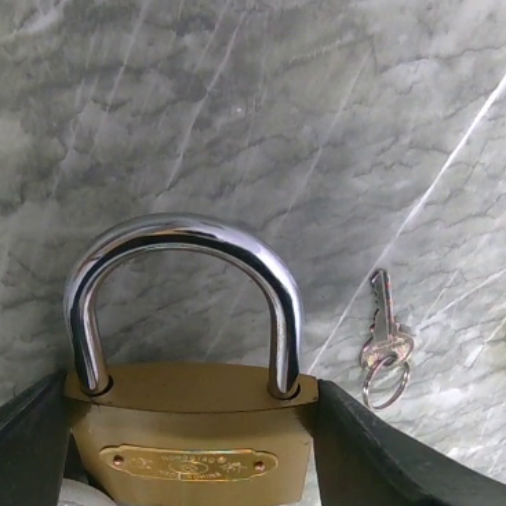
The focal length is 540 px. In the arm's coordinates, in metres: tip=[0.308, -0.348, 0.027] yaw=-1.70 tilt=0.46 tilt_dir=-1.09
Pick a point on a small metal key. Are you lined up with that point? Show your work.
Small metal key: at (389, 341)
Where the gripper would land: (196, 388)
Error right in the image ≈ 0.075 m
Error up in the image ≈ -0.013 m, after correcting for the viewing angle (in raw pixels, the point is above the landing spot)
Image right, in the arm's axes = (cos(yaw), sin(yaw)) = (cos(-1.70), sin(-1.70)) = (-0.129, -0.992)
Image up, in the arm's axes = (-sin(yaw), cos(yaw)) = (0.992, -0.129)
Move = error right × image right + error up × image up = 0.075 × (-0.129, -0.992) + (-0.013) × (0.992, -0.129) = (-0.023, -0.073) m
New position = tip + move = (0.308, -0.348) + (-0.023, -0.073) = (0.285, -0.421) m
Distance to move = √((-0.023)² + (-0.073)²) = 0.077 m
Lined up (within 0.02 m)? 0.077 ≥ 0.02, so no
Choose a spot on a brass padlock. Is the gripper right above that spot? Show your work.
Brass padlock: at (171, 434)
Where the gripper would land: (196, 388)
Error right in the image ≈ -0.011 m
Error up in the image ≈ 0.000 m
Image right, in the arm's axes = (cos(yaw), sin(yaw)) = (cos(-1.70), sin(-1.70)) = (-0.129, -0.992)
Image up, in the arm's axes = (-sin(yaw), cos(yaw)) = (0.992, -0.129)
Move = error right × image right + error up × image up = -0.011 × (-0.129, -0.992) + 0.000 × (0.992, -0.129) = (0.001, 0.011) m
New position = tip + move = (0.308, -0.348) + (0.001, 0.011) = (0.309, -0.337) m
Distance to move = √(0.001² + 0.011²) = 0.011 m
Lined up (within 0.02 m)? 0.011 < 0.02, so yes
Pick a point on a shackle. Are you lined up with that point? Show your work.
Shackle: at (141, 235)
Where the gripper would land: (196, 388)
Error right in the image ≈ -0.013 m
Error up in the image ≈ 0.052 m
Image right, in the arm's axes = (cos(yaw), sin(yaw)) = (cos(-1.70), sin(-1.70)) = (-0.129, -0.992)
Image up, in the arm's axes = (-sin(yaw), cos(yaw)) = (0.992, -0.129)
Move = error right × image right + error up × image up = -0.013 × (-0.129, -0.992) + 0.052 × (0.992, -0.129) = (0.053, 0.006) m
New position = tip + move = (0.308, -0.348) + (0.053, 0.006) = (0.361, -0.342) m
Distance to move = √(0.053² + 0.006²) = 0.053 m
Lined up (within 0.02 m)? 0.053 ≥ 0.02, so no
